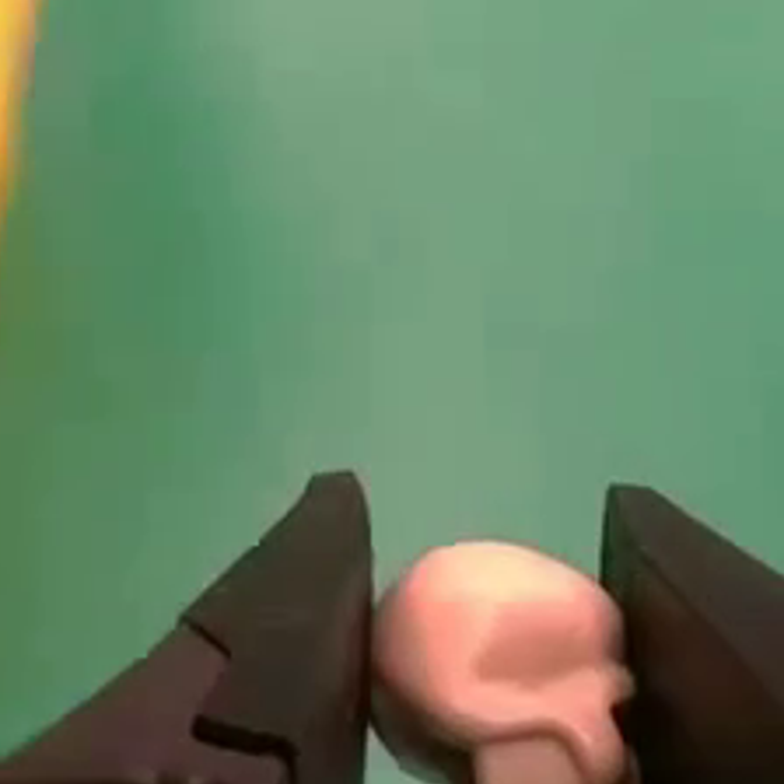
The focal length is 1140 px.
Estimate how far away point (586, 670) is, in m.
0.09
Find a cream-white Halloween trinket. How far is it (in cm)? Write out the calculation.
Location: (502, 705)
Opposite edges: (421, 763), (627, 748)
Size in the image = sqrt((627 - 421)^2 + (763 - 748)^2) = 207 px
True size ≈ 1.6 cm
Distance from the camera = focal length * true size / size in the image = 1140 * 1.6 / 207 = 8.8 cm
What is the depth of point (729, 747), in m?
0.07
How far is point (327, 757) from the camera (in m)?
0.07
